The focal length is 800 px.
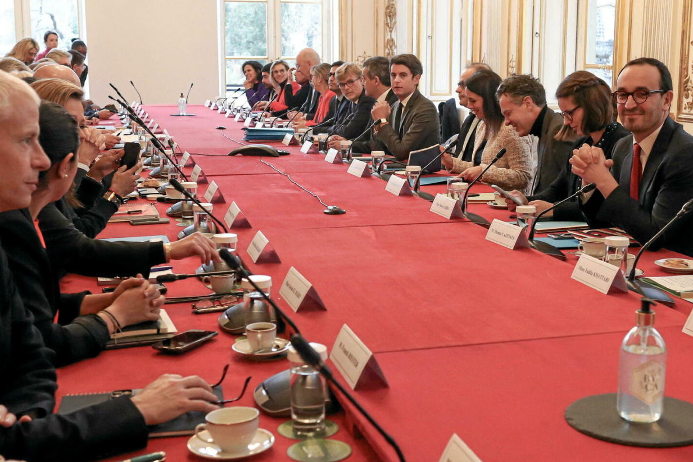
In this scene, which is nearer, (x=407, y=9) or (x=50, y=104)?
(x=50, y=104)

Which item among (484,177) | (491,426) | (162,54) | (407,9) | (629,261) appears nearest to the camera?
(491,426)

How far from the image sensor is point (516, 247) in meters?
2.39

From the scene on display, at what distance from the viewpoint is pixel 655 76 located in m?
2.75

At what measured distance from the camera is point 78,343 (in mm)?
1589

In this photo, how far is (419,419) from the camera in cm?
123

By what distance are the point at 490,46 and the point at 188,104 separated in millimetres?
5330

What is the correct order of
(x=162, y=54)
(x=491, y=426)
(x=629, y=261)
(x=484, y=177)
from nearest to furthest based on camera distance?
(x=491, y=426)
(x=629, y=261)
(x=484, y=177)
(x=162, y=54)

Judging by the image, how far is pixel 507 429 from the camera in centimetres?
119

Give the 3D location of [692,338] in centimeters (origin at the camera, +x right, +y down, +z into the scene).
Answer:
(68, 21, 159)

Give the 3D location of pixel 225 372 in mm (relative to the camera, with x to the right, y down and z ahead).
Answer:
(-215, 251, 1427)

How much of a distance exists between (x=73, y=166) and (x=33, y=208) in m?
0.12

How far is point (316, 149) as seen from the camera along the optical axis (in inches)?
206

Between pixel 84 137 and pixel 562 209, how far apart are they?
1.86 meters

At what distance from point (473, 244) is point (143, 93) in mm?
10112

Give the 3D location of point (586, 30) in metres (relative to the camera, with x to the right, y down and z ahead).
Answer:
(1.94, -1.62, 6.50)

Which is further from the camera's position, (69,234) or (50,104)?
(69,234)

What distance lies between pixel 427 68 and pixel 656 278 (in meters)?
7.46

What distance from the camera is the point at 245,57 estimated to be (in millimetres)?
11884

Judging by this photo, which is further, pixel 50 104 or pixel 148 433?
pixel 50 104

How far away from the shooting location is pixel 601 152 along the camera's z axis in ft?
8.61

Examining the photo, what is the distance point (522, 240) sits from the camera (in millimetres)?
2391

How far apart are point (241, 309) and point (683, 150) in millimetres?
1634
